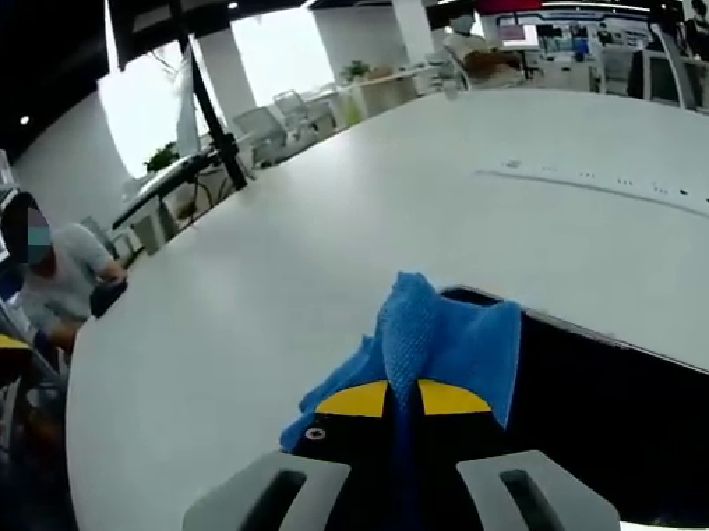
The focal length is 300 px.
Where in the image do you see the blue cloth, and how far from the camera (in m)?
(433, 335), 0.123 m

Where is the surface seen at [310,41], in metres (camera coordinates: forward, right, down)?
(3.940, -0.879, -3.825)

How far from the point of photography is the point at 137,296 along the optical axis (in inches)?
13.98

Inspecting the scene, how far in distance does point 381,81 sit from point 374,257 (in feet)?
12.183

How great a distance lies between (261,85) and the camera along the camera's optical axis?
12.512 feet

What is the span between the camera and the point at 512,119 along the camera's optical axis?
1.372ft

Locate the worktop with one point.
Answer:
[342, 230]

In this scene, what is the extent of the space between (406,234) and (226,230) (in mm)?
286

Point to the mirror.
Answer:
(648,425)

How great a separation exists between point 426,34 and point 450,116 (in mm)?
5446

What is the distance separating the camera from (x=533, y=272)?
16.2cm

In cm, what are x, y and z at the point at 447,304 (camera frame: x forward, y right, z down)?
(13.7, 4.5, 1.9)

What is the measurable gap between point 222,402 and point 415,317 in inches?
5.49

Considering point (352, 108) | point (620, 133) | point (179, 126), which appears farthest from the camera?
point (352, 108)

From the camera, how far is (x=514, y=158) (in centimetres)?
29.2

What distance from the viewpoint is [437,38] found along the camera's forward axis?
404.5 cm

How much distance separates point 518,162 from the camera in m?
0.282

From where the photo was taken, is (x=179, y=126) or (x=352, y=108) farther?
(x=352, y=108)

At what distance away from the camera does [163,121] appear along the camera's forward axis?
304.5cm

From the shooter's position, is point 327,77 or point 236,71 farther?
point 327,77
